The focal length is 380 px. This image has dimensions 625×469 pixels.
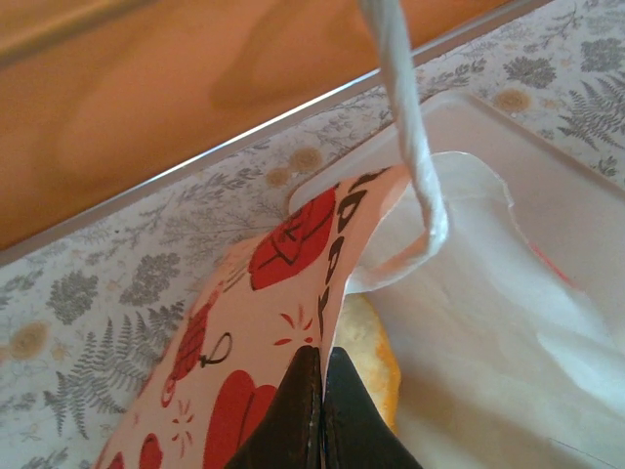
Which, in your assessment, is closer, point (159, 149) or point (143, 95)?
point (143, 95)

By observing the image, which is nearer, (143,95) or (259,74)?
(143,95)

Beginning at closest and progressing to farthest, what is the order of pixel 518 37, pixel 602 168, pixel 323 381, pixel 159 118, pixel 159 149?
pixel 323 381 < pixel 602 168 < pixel 159 118 < pixel 159 149 < pixel 518 37

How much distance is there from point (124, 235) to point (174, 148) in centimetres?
13.0

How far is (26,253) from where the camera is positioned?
1.522 ft

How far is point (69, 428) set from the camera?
1.131 feet

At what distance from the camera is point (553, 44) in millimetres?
495

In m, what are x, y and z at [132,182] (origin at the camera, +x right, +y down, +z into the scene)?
(-0.238, -0.067, 0.499)

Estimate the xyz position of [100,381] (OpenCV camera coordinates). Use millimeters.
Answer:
(-204, 142, 362)

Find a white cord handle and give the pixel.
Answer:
(411, 136)

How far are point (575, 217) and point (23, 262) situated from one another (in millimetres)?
606

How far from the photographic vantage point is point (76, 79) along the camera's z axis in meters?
0.378

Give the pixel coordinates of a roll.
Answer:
[379,364]

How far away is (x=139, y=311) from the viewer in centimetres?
39.3

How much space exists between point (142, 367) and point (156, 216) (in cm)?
17.4

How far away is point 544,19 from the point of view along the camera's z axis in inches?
20.55

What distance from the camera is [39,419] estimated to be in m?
0.353

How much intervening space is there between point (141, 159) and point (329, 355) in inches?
18.55

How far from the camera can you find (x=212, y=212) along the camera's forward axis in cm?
44.2
